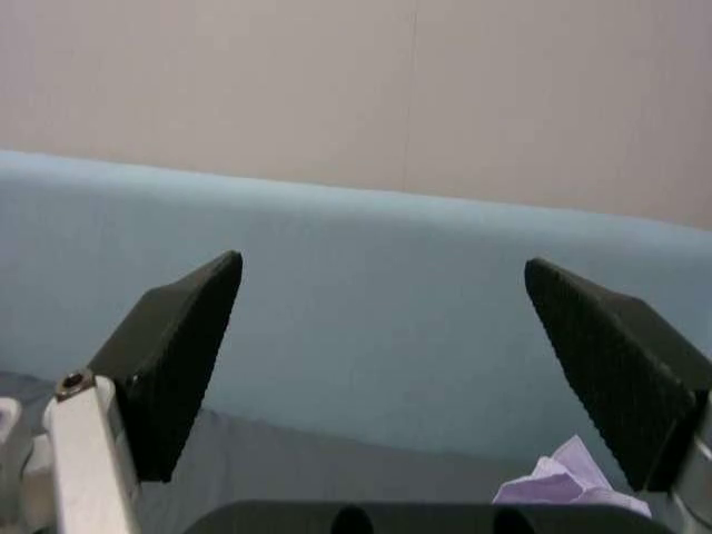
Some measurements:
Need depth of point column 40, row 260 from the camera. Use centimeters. 48
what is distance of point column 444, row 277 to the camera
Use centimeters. 41
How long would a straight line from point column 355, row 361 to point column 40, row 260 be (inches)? 17
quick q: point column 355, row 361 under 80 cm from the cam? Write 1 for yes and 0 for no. 1
